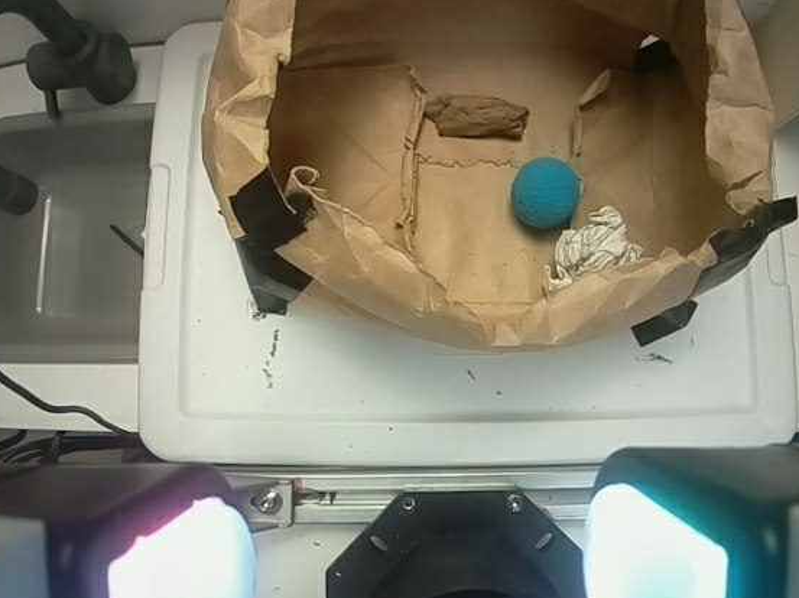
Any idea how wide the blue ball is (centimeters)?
3.8 cm
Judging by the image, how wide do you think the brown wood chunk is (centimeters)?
2.4 cm
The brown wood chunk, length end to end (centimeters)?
6.3 cm
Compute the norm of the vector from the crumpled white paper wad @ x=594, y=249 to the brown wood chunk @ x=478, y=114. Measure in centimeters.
10.7 cm
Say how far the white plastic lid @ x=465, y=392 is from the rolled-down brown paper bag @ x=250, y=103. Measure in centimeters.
18.6 cm
